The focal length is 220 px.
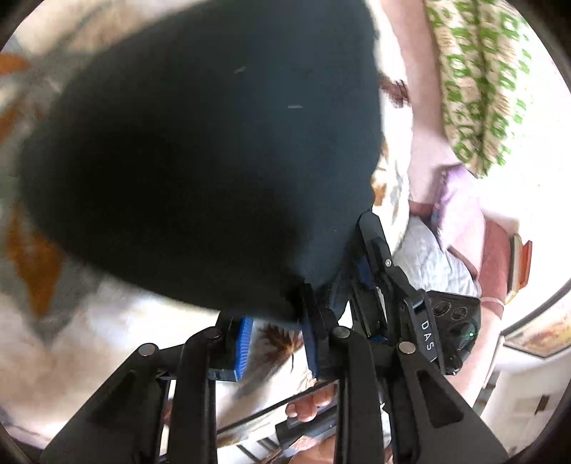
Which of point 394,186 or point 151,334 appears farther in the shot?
point 394,186

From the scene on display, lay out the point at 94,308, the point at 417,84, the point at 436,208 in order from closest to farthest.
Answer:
the point at 94,308 → the point at 417,84 → the point at 436,208

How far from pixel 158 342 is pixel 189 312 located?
26 millimetres

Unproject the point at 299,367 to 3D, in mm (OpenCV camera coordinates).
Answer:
(37, 192, 273)

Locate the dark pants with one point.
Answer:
(200, 154)

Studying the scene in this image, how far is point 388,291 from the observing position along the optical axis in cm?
12.9

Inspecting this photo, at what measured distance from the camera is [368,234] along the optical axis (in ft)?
0.488

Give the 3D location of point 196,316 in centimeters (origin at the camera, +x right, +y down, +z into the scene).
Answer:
(-4.5, 4.8, 11.7)

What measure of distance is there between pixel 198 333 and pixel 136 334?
0.046 m

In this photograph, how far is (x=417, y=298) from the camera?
11.5 centimetres

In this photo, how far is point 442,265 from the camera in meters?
0.495

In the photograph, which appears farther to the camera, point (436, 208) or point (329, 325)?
point (436, 208)

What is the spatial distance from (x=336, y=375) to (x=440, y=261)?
0.629 metres

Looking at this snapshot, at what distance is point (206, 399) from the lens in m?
0.048

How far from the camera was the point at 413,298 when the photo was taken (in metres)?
0.116

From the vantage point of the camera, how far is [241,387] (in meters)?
0.174

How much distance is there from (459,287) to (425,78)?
0.578 metres

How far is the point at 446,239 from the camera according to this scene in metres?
0.499

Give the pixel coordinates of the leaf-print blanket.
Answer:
(71, 343)
